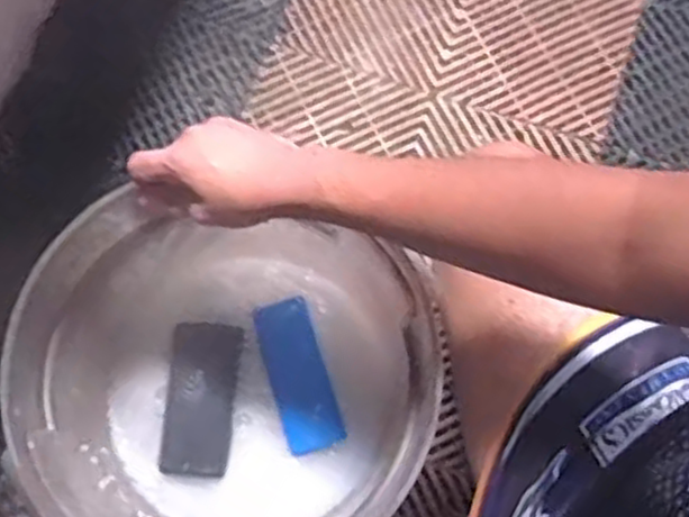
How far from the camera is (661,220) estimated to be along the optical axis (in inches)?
16.06

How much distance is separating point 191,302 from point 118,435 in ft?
0.469

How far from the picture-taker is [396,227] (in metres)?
0.530

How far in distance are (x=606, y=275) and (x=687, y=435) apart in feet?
0.368

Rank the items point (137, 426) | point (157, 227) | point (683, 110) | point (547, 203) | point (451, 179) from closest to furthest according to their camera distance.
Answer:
point (547, 203) → point (451, 179) → point (157, 227) → point (137, 426) → point (683, 110)

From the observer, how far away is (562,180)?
45.9 centimetres

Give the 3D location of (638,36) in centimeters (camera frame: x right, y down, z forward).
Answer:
(33.1, -25.0, 95.9)

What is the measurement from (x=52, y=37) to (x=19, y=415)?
0.520 metres

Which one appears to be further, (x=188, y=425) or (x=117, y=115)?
(x=117, y=115)

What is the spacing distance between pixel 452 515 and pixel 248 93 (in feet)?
1.677

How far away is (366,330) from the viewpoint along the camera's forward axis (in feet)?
2.562

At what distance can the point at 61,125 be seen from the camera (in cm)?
94.8

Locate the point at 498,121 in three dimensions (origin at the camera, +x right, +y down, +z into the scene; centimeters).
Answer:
(17.2, -15.3, 95.2)

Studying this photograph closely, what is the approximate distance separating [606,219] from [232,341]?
0.440 meters

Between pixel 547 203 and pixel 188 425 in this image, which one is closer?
pixel 547 203

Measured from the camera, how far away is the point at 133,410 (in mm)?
802

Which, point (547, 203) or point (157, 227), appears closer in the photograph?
point (547, 203)

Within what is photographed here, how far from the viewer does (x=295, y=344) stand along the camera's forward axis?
31.20 inches

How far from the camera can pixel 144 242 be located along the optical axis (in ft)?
2.343

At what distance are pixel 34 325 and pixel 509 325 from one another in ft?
1.165

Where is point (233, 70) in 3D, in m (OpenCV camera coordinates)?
(-0.129, -0.218, 0.974)

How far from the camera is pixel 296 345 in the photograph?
0.793 metres

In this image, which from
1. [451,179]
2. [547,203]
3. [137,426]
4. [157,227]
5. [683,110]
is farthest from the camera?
[683,110]
